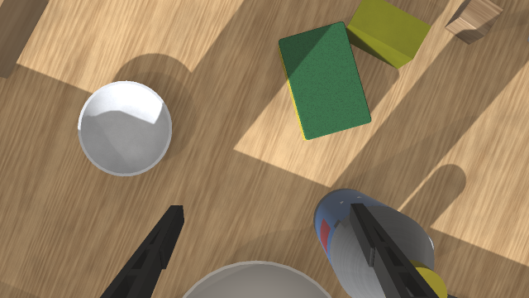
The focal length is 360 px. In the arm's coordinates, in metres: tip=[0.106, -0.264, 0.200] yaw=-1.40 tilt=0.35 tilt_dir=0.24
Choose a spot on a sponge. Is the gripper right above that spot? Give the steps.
Sponge: at (323, 81)
Spot straight below the gripper: (272, 173)
Error right in the image: about 0.053 m
Error up in the image: about 0.093 m
Image right, in the arm's axes = (cos(yaw), sin(yaw)) = (cos(-1.40), sin(-1.40)) = (0.170, -0.985)
Image up, in the arm's axes = (-sin(yaw), cos(yaw)) = (0.985, 0.170)
Move = error right * image right + error up * image up = 0.053 * (0.170, -0.985) + 0.093 * (0.985, 0.170) = (0.101, -0.036) m
Target = tip + move = (0.106, -0.264) + (0.101, -0.036) = (0.207, -0.300) m
Length of the move = sqrt(0.101^2 + (-0.036)^2) = 0.107 m
Lined up (within 0.02 m)? 0.107 >= 0.02, so no
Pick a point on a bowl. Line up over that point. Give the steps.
Bowl: at (125, 128)
Spot straight below the gripper: (272, 173)
Error right in the image: about -0.160 m
Error up in the image: about 0.052 m
Image right, in the arm's axes = (cos(yaw), sin(yaw)) = (cos(-1.40), sin(-1.40)) = (0.170, -0.985)
Image up, in the arm's axes = (-sin(yaw), cos(yaw)) = (0.985, 0.170)
Move = error right * image right + error up * image up = -0.160 * (0.170, -0.985) + 0.052 * (0.985, 0.170) = (0.024, 0.166) m
Target = tip + move = (0.106, -0.264) + (0.024, 0.166) = (0.130, -0.098) m
Length of the move = sqrt(0.024^2 + 0.166^2) = 0.168 m
Lined up before the move (within 0.02 m)? 0.168 >= 0.02, so no
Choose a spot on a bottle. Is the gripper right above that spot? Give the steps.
Bottle: at (350, 250)
Spot straight below the gripper: (272, 173)
Error right in the image: about 0.053 m
Error up in the image: about -0.042 m
Image right, in the arm's axes = (cos(yaw), sin(yaw)) = (cos(-1.40), sin(-1.40)) = (0.170, -0.985)
Image up, in the arm's axes = (-sin(yaw), cos(yaw)) = (0.985, 0.170)
Move = error right * image right + error up * image up = 0.053 * (0.170, -0.985) + (-0.042) * (0.985, 0.170) = (-0.032, -0.059) m
Target = tip + move = (0.106, -0.264) + (-0.032, -0.059) = (0.074, -0.323) m
Length of the move = sqrt((-0.032)^2 + (-0.059)^2) = 0.067 m
Lined up (within 0.02 m)? 0.067 >= 0.02, so no
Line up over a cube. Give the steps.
Cube: at (474, 20)
Spot straight below the gripper: (272, 173)
Error right in the image: about 0.203 m
Error up in the image: about 0.152 m
Image right, in the arm's axes = (cos(yaw), sin(yaw)) = (cos(-1.40), sin(-1.40)) = (0.170, -0.985)
Image up, in the arm's axes = (-sin(yaw), cos(yaw)) = (0.985, 0.170)
Move = error right * image right + error up * image up = 0.203 * (0.170, -0.985) + 0.152 * (0.985, 0.170) = (0.184, -0.174) m
Target = tip + move = (0.106, -0.264) + (0.184, -0.174) = (0.290, -0.438) m
Length of the move = sqrt(0.184^2 + (-0.174)^2) = 0.253 m
Lined up before the move (within 0.02 m)? 0.253 >= 0.02, so no
